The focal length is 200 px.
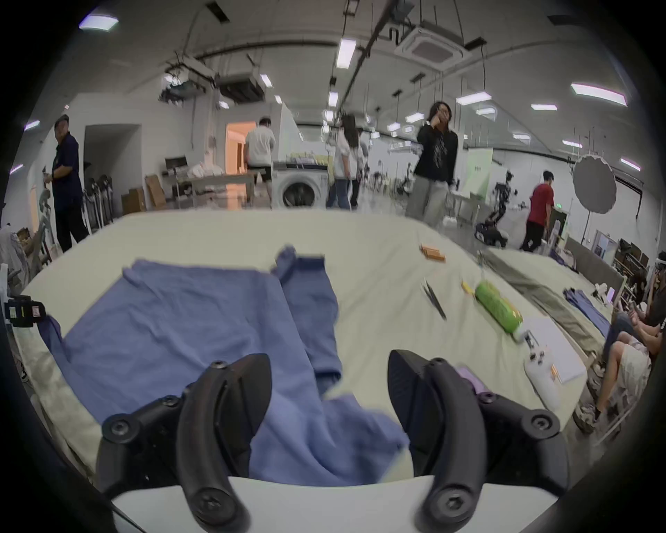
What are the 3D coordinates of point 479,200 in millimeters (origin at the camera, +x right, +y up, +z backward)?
(3490, 1582, -3693)

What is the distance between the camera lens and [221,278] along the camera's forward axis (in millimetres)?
387

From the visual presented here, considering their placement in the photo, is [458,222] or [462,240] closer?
[462,240]

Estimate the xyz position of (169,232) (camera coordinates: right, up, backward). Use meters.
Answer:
(-0.667, 0.140, -0.615)

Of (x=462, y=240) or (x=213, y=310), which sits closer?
(x=213, y=310)

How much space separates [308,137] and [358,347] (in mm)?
8538

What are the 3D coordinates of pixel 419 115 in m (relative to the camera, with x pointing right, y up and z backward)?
(3.519, 6.158, -5.948)

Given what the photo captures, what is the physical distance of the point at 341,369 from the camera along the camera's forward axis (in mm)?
232

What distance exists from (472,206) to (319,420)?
619.0 centimetres

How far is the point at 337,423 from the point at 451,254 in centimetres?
70.0

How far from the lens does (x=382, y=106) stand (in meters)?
6.288

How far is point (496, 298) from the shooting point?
0.350 m

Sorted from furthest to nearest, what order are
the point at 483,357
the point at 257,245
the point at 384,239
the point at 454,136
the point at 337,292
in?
1. the point at 454,136
2. the point at 384,239
3. the point at 257,245
4. the point at 337,292
5. the point at 483,357

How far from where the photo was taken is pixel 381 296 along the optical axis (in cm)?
39.5

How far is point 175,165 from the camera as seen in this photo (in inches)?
155.41

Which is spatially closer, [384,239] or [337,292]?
[337,292]

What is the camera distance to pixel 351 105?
633.1 cm

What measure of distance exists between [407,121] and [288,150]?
202.77 inches

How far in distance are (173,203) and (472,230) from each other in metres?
7.704

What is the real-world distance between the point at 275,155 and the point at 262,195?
205.9cm

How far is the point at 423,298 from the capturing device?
1.310ft

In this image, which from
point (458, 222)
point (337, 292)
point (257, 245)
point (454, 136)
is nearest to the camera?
point (337, 292)

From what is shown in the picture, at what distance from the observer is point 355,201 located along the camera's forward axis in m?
3.794
